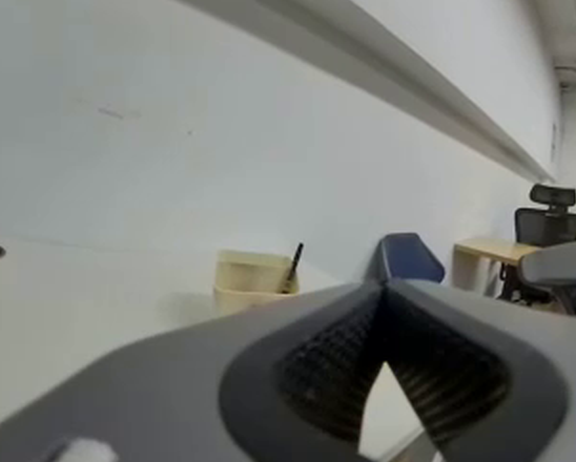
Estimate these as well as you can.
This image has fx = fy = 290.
the surface at (496, 216) z-depth: 193.4 centimeters
depth reading for the pen holder at (252, 275): 45.5 centimeters
the surface at (409, 195) camera depth: 117.0 centimeters
